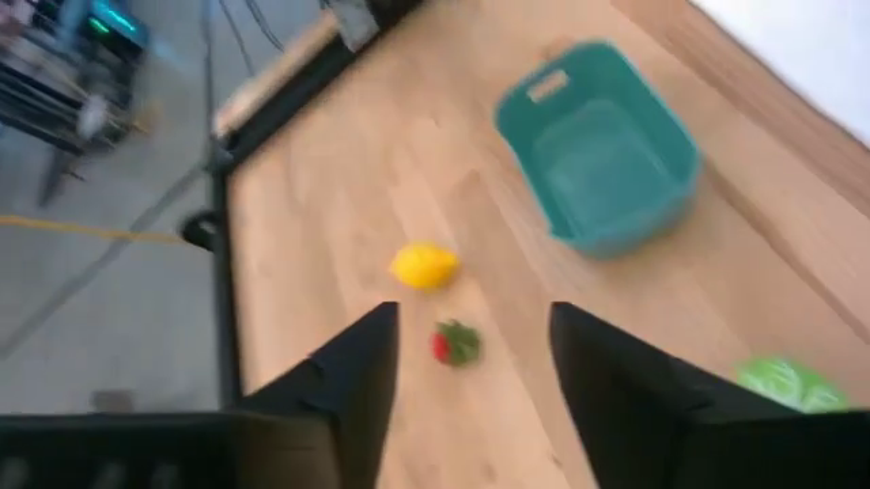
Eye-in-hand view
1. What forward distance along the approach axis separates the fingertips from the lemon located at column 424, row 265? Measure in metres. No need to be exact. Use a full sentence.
Only counting the approach direction, the lemon located at column 424, row 265 is forward of the fingertip plane by 0.25 m.
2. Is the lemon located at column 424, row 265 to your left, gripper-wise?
Yep.
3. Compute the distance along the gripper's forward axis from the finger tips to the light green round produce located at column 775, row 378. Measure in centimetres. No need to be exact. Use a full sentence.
Along the gripper's pointing direction, the light green round produce located at column 775, row 378 lies ahead of the fingertips by 9 cm.
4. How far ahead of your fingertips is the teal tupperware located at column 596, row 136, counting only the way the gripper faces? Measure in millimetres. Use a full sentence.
The along-axis distance from the fingertips to the teal tupperware located at column 596, row 136 works out to 276 mm.
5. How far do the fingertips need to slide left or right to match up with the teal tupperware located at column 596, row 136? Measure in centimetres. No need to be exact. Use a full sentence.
The lateral move that lines the hand up with the teal tupperware located at column 596, row 136 is 12 cm to the right.
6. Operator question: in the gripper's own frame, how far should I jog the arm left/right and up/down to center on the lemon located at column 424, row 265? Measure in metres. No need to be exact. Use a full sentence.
To line the gripper up with the lemon located at column 424, row 265 in its own frame, it should move 0.02 m to the left and 0.09 m down.
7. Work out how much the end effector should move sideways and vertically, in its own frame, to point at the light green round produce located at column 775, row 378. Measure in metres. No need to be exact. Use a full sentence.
To line the gripper up with the light green round produce located at column 775, row 378 in its own frame, it should move 0.16 m to the right and 0.08 m down.
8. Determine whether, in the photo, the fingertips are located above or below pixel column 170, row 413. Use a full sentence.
In the photo, the fingertips are above pixel column 170, row 413.
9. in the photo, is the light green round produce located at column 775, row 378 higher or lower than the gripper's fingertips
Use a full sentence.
The light green round produce located at column 775, row 378 is lower in the photo.
